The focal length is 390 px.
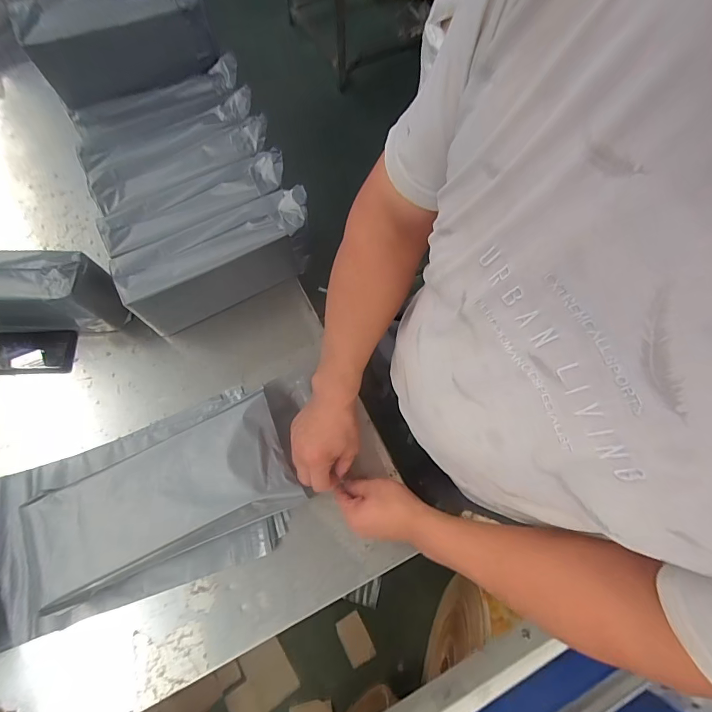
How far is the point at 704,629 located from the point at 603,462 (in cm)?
15.8

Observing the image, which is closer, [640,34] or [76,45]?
[640,34]

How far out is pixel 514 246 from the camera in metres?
0.233

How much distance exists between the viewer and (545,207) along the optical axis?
21.1 cm

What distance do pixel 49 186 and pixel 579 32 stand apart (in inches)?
40.34

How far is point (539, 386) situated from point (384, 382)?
45.2 cm

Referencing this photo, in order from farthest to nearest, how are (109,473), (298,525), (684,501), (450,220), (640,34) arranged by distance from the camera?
(298,525) → (109,473) → (450,220) → (684,501) → (640,34)

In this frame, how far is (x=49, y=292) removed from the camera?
1.885 feet

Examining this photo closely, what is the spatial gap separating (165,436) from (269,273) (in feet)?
1.061

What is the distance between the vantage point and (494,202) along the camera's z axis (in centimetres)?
23.7

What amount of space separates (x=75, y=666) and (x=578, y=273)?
2.525 feet

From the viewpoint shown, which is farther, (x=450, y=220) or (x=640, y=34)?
(x=450, y=220)

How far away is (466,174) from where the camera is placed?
0.828ft

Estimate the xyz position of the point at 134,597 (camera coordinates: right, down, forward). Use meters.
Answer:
(-0.320, 0.346, 0.567)

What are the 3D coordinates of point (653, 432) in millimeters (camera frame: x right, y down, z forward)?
(150, 38, 212)

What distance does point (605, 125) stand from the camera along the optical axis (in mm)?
181

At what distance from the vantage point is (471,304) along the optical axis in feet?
0.930

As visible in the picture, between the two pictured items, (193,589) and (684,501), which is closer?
(684,501)

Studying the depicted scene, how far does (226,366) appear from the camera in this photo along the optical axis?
2.214 ft

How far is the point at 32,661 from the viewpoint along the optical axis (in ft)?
1.792

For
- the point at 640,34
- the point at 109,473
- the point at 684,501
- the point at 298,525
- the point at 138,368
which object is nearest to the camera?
the point at 640,34

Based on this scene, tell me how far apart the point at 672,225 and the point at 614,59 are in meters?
0.078

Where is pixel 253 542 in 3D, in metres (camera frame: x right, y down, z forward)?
(-0.154, 0.273, 0.587)
